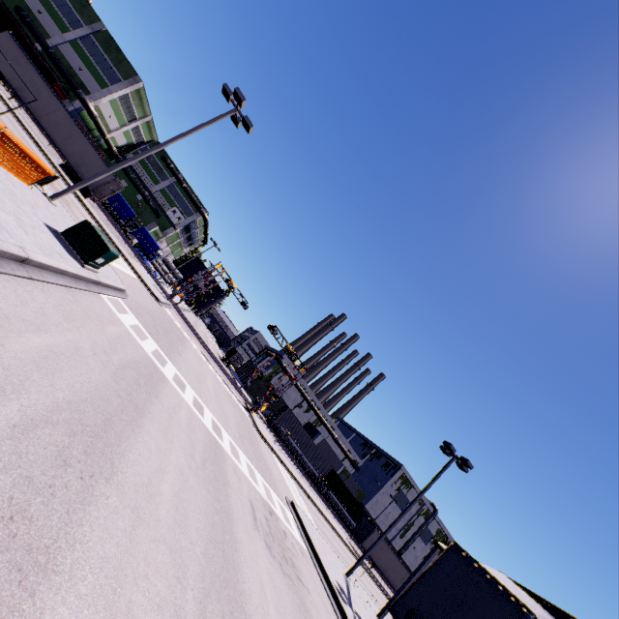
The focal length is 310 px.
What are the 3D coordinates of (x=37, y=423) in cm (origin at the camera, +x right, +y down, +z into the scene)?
(-373, 156, 424)

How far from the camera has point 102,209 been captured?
3584 centimetres

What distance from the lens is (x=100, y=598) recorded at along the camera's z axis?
3328 mm

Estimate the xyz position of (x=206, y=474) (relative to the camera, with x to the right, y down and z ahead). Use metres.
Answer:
(-2.99, 4.79, 8.98)

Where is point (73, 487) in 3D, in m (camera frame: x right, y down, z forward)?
(-3.08, 2.32, 4.03)

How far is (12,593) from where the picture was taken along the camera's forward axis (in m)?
2.63

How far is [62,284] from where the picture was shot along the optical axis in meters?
8.61

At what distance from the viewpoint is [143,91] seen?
154 ft

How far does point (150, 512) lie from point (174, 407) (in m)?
5.72

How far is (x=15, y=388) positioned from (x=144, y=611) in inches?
132

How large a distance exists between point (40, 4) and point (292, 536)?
6777 cm

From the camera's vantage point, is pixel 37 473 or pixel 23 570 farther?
pixel 37 473

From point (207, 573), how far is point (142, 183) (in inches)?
2540

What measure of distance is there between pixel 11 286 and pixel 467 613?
1329cm

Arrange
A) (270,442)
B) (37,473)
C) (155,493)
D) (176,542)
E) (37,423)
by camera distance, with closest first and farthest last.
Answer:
(37,473) < (37,423) < (176,542) < (155,493) < (270,442)

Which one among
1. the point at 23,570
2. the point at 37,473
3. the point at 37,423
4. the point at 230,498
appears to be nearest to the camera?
the point at 23,570

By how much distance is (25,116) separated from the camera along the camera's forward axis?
1314 inches

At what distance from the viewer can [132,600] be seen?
368cm

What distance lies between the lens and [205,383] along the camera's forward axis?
68.8 feet

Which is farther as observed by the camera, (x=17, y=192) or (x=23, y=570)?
(x=17, y=192)

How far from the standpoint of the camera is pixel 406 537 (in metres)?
62.4

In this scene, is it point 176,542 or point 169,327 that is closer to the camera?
point 176,542

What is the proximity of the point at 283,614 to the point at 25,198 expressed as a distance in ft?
46.8
